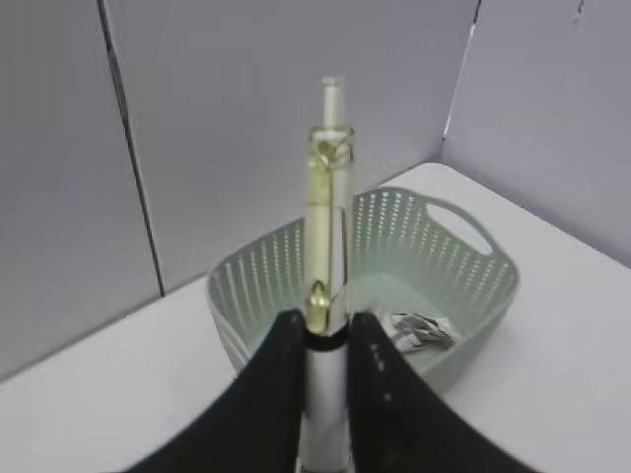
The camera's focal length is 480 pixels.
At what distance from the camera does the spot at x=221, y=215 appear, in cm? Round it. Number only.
44
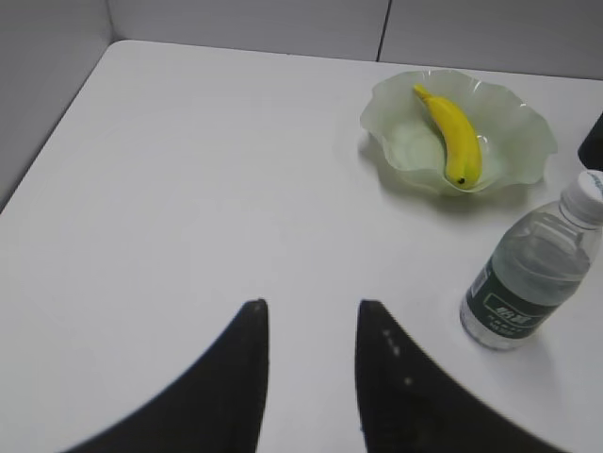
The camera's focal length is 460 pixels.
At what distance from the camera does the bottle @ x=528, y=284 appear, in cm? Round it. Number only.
33
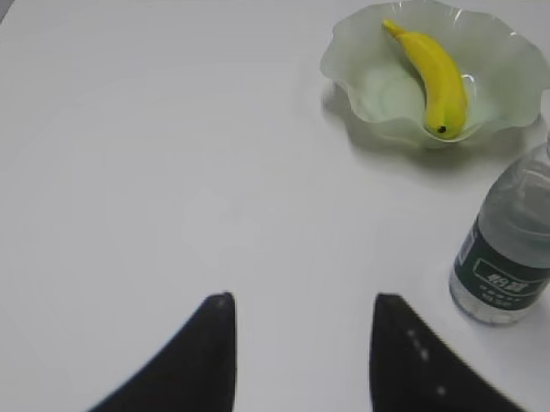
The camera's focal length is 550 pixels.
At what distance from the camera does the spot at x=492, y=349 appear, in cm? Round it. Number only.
38
